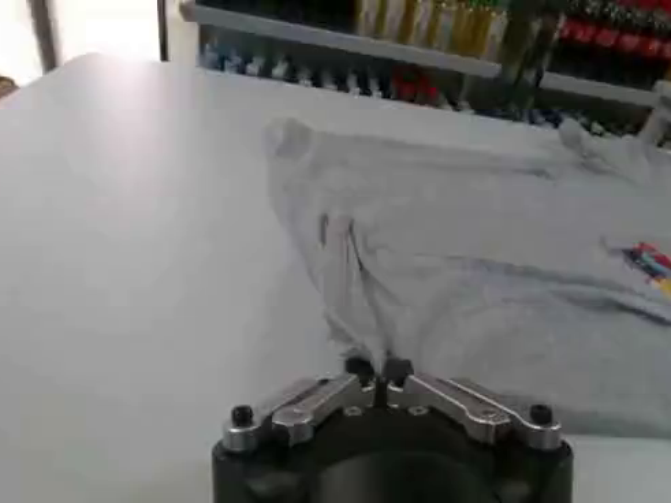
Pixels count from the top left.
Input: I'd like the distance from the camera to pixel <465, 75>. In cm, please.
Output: 134.0 centimetres
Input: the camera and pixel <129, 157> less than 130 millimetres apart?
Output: No
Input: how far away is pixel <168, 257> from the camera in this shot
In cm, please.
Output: 24.5 centimetres
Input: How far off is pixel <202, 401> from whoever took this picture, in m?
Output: 0.184 metres
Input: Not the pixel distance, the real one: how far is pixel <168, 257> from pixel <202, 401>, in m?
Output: 0.091 metres
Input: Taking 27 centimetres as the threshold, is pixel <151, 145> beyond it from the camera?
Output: Yes
